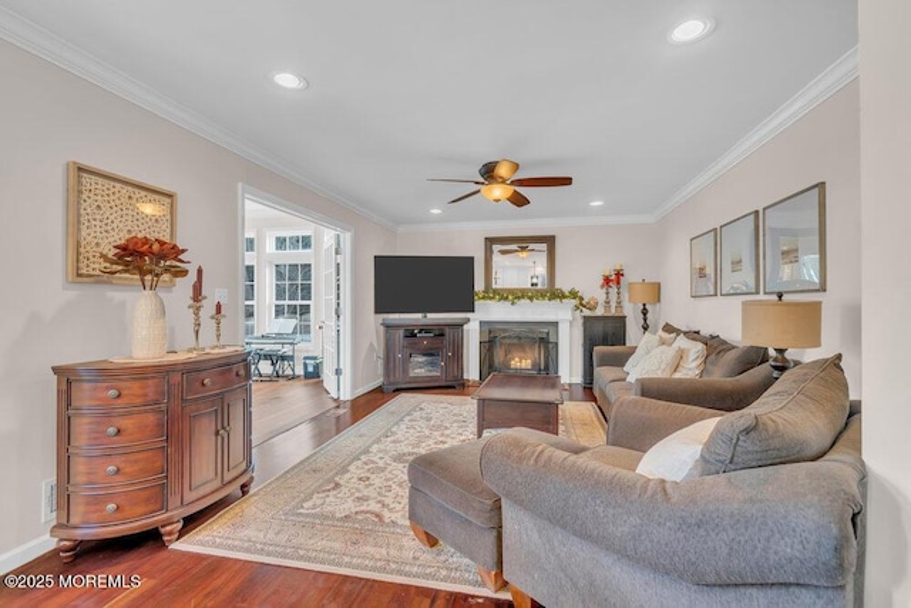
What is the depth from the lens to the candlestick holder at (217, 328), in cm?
258.9
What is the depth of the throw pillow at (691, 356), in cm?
322.9
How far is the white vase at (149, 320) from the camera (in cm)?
209.0
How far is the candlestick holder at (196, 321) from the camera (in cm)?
248.4
